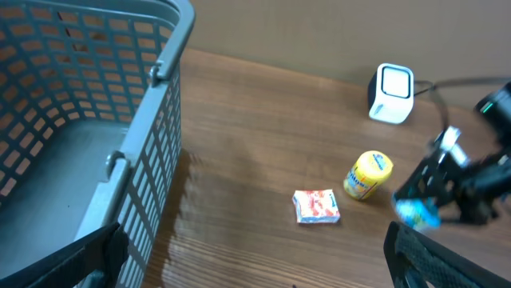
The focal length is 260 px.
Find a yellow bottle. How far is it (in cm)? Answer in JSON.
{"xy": [370, 173], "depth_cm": 43.4}
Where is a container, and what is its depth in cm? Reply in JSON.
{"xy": [91, 51], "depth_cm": 38.7}
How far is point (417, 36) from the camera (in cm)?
60.4
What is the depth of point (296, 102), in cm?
64.6
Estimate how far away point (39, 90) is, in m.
0.41
